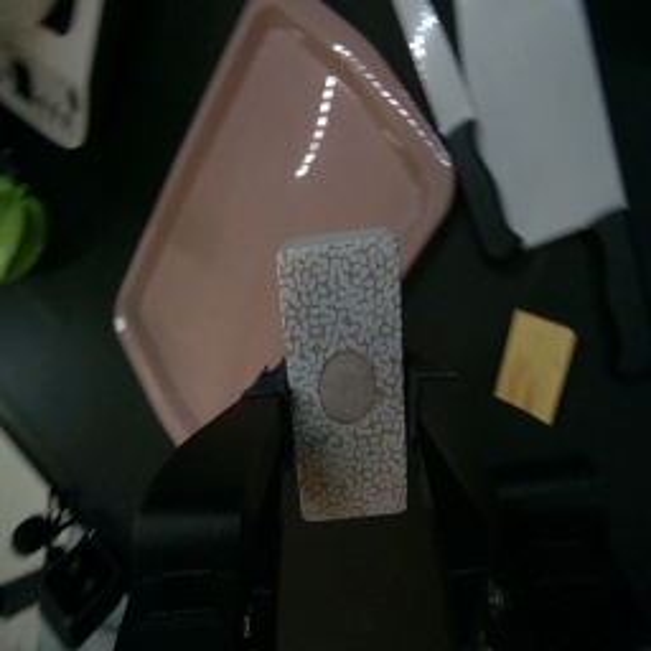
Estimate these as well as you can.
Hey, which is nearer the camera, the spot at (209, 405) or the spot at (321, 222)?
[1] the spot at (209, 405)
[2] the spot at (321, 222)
2
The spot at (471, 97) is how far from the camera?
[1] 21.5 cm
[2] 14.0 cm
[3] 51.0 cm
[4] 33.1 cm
1
